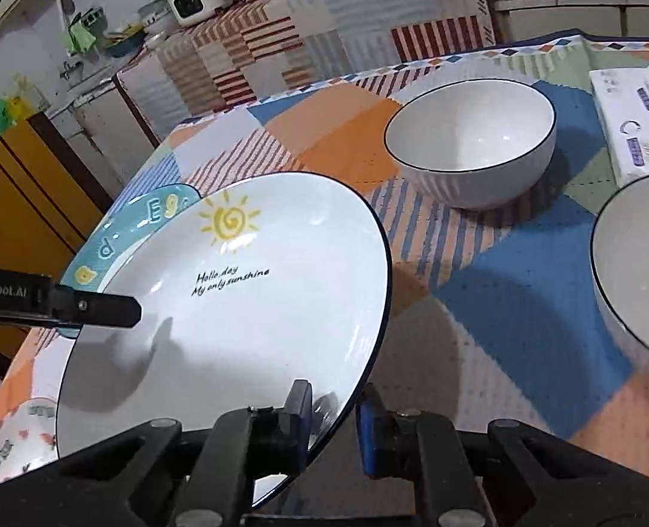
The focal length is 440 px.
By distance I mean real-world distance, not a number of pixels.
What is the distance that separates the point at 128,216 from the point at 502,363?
0.42 m

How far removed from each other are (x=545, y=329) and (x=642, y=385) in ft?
0.21

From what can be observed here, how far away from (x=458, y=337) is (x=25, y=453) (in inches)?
14.66

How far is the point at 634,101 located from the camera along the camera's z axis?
0.23 metres

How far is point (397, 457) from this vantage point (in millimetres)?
89

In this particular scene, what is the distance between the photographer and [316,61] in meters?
1.27

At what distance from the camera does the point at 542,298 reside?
0.779 ft

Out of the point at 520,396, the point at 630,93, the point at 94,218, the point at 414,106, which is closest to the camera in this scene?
the point at 520,396

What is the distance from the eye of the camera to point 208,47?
132.3cm

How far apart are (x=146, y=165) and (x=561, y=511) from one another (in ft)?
2.26

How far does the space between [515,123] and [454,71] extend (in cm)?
20.2

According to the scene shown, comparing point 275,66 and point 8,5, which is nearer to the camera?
point 275,66

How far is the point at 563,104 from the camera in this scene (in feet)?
1.14

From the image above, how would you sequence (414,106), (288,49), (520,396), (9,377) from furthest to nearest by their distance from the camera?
(288,49) > (9,377) > (414,106) > (520,396)

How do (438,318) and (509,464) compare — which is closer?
(509,464)

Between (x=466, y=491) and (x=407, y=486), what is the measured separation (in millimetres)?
155

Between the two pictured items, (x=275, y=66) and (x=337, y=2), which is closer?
(x=337, y=2)

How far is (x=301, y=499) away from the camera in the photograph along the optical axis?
0.21 m

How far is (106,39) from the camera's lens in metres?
1.71

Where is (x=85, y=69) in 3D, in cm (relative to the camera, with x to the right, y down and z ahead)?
(-128.0, -106.1, 199.0)

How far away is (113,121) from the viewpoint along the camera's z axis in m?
1.68

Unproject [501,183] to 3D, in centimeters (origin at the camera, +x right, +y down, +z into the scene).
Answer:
(10.5, -4.9, 24.9)

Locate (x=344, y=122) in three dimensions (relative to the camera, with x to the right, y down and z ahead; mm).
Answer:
(21, -152, 467)
